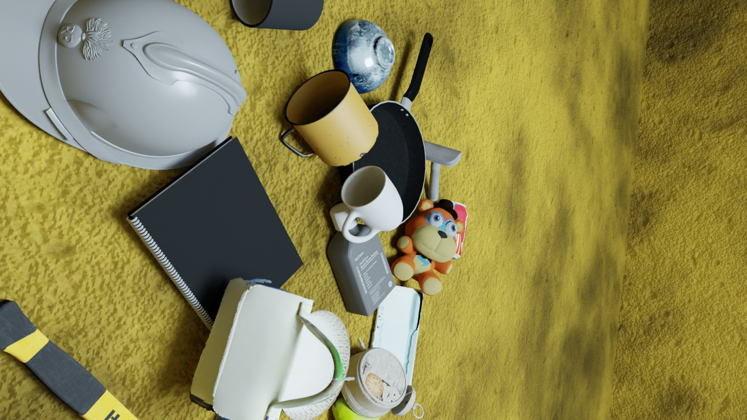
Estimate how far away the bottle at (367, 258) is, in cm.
83.4
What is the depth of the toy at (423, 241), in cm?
95.9
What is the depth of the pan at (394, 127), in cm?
90.1
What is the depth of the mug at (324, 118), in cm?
73.7
